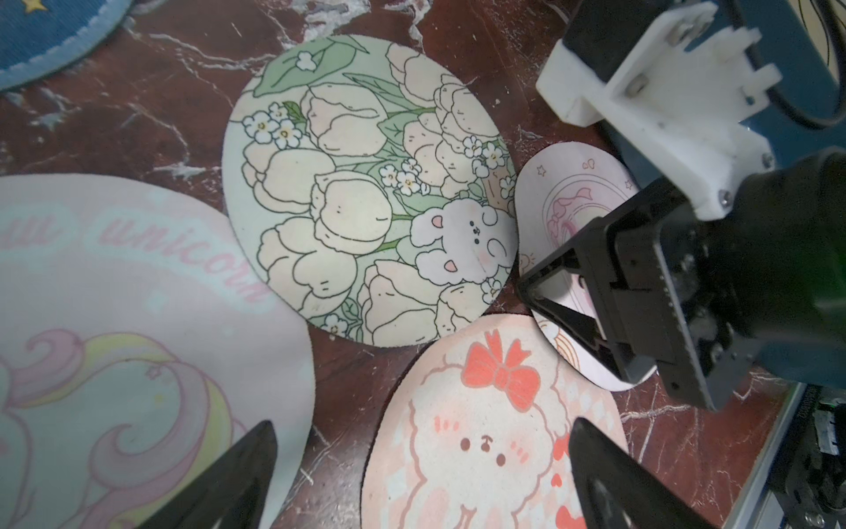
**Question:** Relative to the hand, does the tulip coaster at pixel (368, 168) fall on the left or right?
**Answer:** Left.

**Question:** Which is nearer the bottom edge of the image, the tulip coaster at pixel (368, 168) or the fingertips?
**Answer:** The fingertips are nearer the bottom of the image than the tulip coaster at pixel (368, 168).

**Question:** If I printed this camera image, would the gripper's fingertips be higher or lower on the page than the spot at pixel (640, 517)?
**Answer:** The gripper's fingertips are higher in the camera image.

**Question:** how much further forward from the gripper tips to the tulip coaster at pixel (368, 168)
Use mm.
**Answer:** Still 117 mm.

